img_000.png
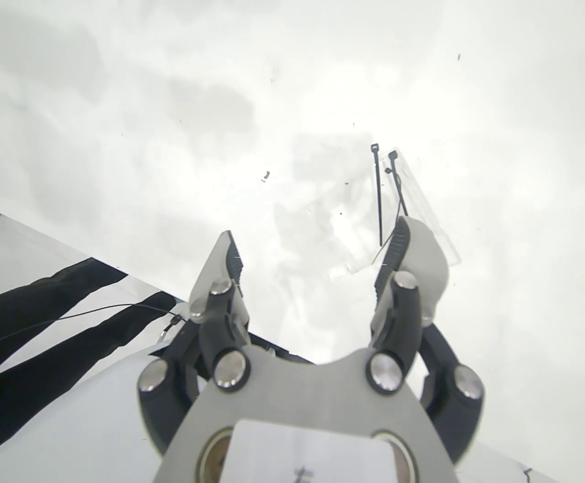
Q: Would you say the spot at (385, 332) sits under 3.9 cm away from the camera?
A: No
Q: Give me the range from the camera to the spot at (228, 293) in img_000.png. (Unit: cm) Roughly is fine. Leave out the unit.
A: 9
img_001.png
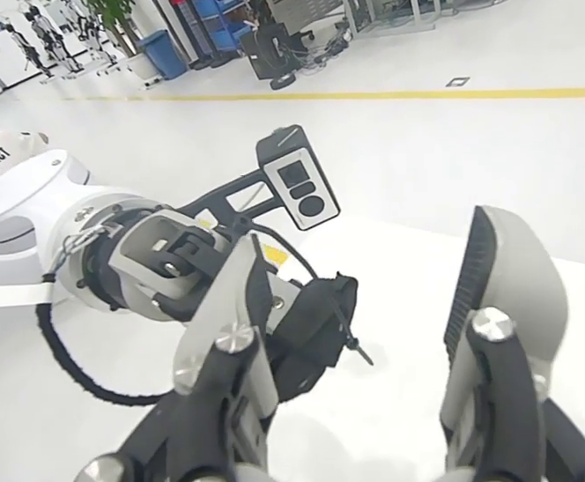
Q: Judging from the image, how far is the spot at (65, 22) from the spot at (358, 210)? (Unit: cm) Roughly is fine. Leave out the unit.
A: 579
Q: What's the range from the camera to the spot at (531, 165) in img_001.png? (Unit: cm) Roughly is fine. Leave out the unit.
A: 153
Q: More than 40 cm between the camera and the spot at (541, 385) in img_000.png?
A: No
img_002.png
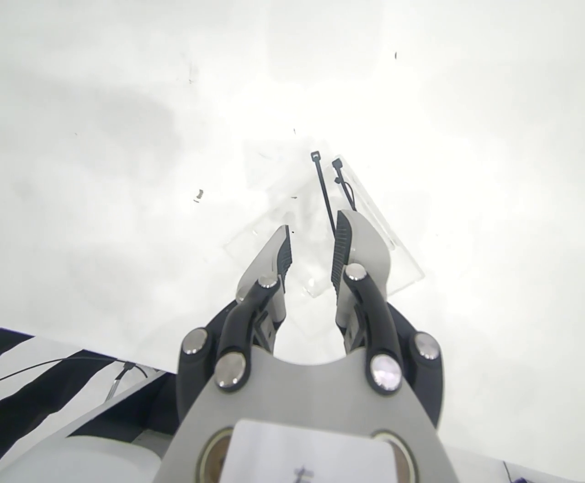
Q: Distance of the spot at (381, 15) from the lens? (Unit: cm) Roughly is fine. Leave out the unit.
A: 12
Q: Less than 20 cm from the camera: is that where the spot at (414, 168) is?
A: Yes
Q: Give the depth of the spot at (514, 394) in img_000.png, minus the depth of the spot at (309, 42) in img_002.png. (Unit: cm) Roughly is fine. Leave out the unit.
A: 8
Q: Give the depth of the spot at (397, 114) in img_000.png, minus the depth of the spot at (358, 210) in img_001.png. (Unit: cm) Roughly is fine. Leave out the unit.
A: -168
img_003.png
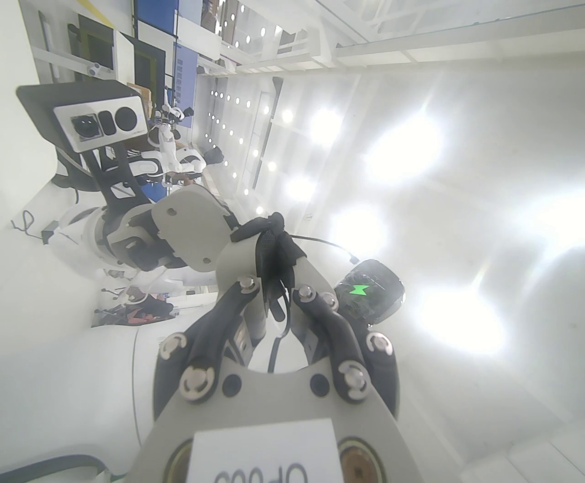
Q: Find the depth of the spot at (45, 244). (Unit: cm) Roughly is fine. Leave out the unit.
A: 176
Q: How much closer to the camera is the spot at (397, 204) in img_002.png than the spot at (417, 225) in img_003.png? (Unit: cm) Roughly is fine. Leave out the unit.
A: 354
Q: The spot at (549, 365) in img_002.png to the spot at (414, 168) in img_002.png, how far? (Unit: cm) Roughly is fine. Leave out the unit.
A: 23
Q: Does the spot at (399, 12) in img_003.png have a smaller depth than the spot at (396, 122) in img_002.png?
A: No
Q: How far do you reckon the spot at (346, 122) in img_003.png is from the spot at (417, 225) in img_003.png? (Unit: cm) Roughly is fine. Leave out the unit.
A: 275
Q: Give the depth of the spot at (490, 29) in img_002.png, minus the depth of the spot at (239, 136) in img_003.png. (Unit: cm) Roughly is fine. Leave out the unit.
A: -669
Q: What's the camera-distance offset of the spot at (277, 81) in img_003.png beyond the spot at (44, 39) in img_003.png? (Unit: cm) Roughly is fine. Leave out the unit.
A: 422
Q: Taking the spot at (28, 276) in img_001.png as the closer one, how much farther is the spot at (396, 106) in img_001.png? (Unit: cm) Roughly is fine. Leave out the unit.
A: 216
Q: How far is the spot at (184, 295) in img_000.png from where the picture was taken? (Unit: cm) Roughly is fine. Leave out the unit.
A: 28
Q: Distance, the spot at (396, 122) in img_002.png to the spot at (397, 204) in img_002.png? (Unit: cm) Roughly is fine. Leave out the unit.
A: 6
